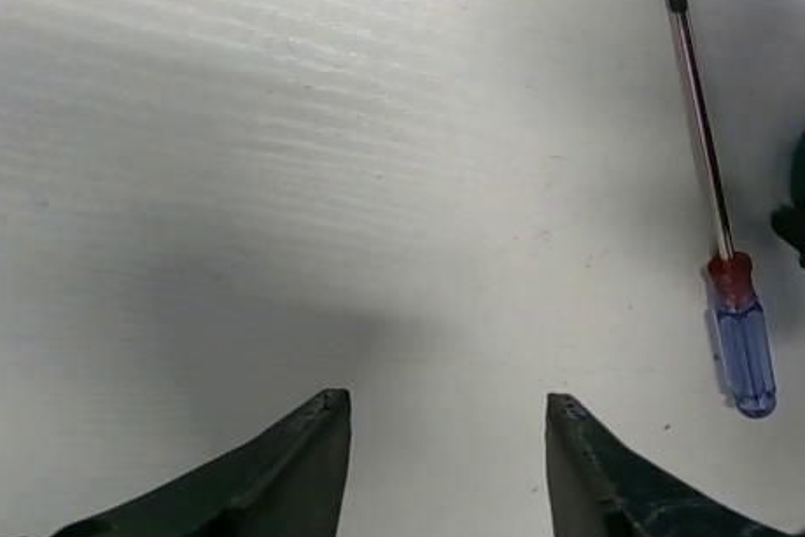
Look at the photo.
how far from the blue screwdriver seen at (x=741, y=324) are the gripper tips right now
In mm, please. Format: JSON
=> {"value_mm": 143}
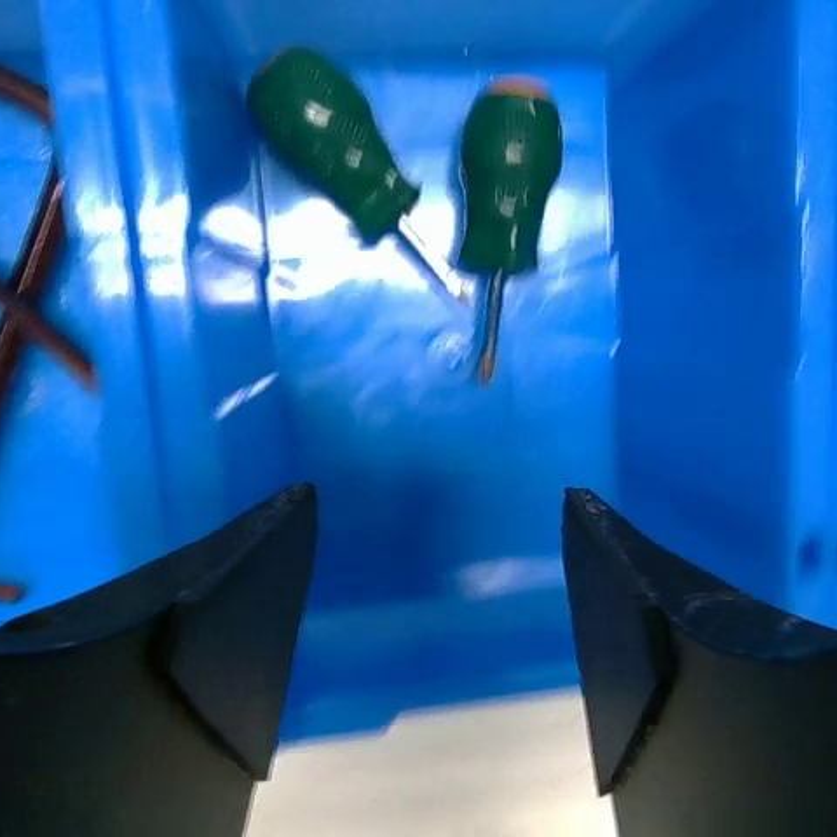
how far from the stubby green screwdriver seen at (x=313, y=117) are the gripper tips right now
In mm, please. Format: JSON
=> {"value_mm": 130}
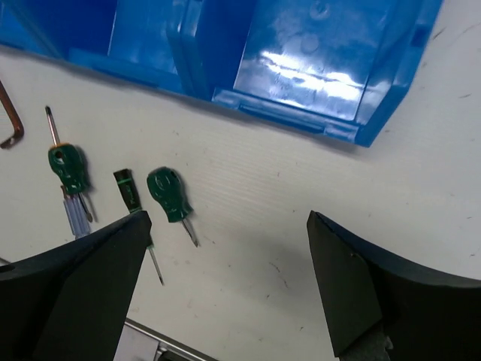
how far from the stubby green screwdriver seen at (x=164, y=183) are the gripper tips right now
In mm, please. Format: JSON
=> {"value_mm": 174}
